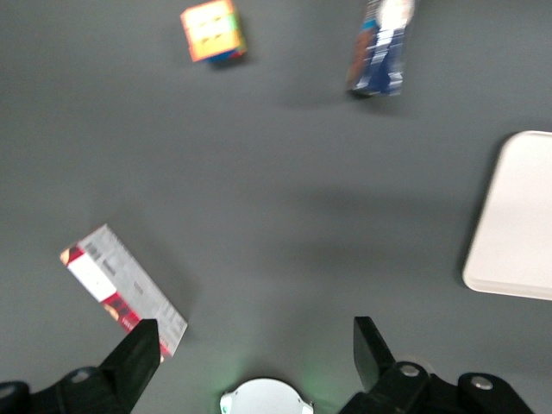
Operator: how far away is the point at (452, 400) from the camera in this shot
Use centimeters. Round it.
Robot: 10 centimeters.
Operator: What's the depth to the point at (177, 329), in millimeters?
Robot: 597 millimeters.
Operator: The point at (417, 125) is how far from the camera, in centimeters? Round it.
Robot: 48 centimeters.
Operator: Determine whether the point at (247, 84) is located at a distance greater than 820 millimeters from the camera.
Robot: No.
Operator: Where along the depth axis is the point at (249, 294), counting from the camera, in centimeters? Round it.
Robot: 59 centimeters.
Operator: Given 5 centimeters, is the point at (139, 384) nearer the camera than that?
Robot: No.
